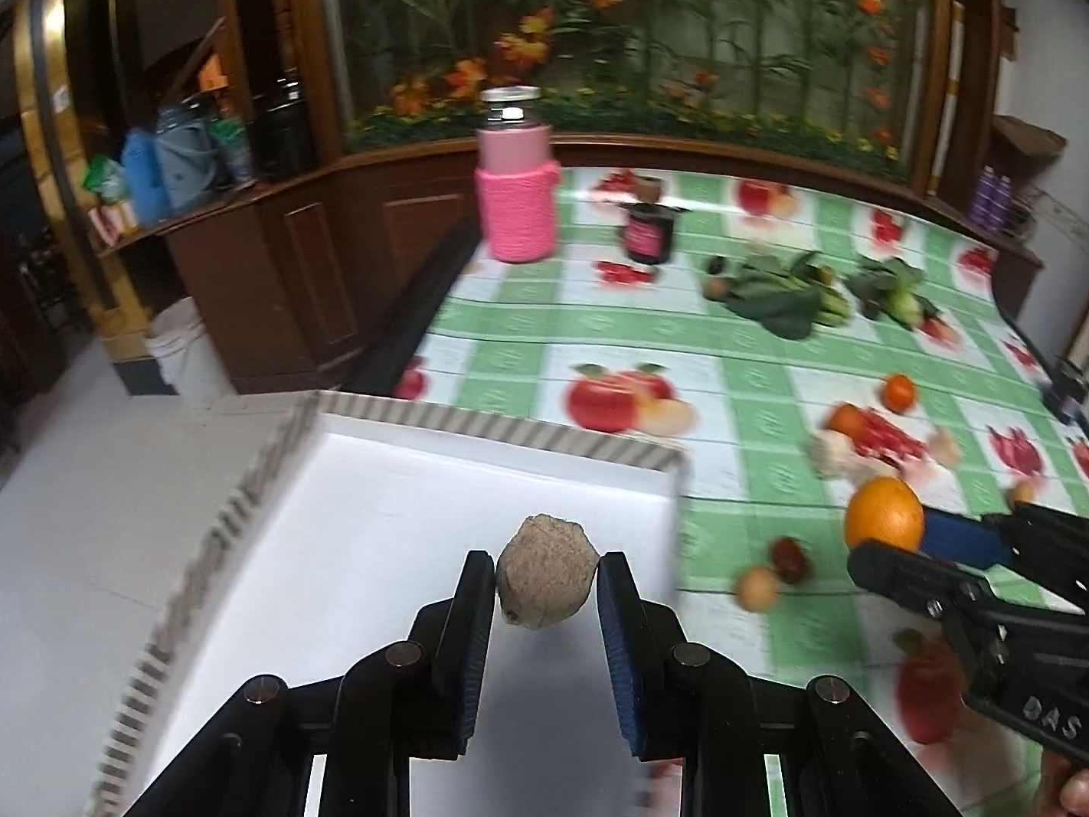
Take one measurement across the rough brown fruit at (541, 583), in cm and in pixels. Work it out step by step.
Real span ~ 3.0 cm
Endpoints: (530, 628), (559, 518)
Span in the image = sqrt((559 - 530)**2 + (628 - 518)**2) = 114 px
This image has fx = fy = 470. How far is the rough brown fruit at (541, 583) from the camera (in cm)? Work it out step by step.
Depth = focal length * real span / span in the image = 470 * 3.0 / 114 = 12.4 cm
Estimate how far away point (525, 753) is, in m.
0.168
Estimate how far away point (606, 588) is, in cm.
10.6
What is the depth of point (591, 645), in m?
0.203
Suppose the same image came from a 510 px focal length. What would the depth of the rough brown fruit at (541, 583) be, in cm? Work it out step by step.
Depth = focal length * real span / span in the image = 510 * 3.0 / 114 = 13.4 cm
